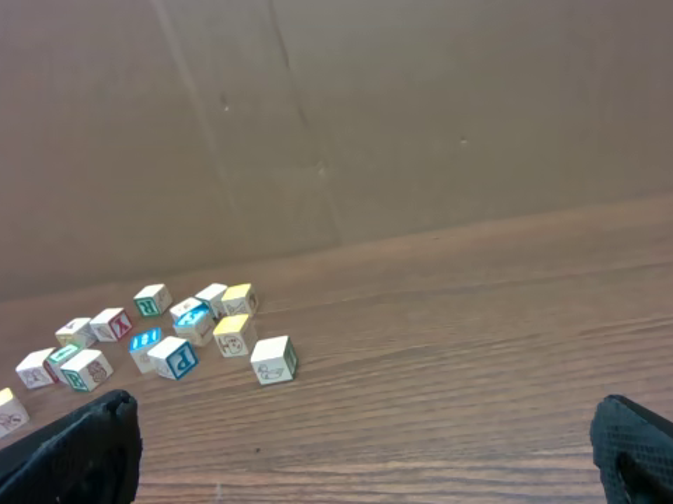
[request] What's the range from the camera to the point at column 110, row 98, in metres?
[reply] The point at column 110, row 98 is at a depth of 0.643 m.
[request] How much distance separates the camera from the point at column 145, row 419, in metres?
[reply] From the lens, the point at column 145, row 419 is about 0.427 m away.
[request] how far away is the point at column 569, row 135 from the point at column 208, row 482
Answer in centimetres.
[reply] A straight line from the point at column 208, row 482 to the point at column 569, row 135 would be 53.4 cm long.
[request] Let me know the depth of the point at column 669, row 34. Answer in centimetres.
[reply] The estimated depth of the point at column 669, row 34 from the camera is 47.2 cm.
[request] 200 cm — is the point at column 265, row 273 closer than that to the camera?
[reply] Yes
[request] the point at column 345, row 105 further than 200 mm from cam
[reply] Yes
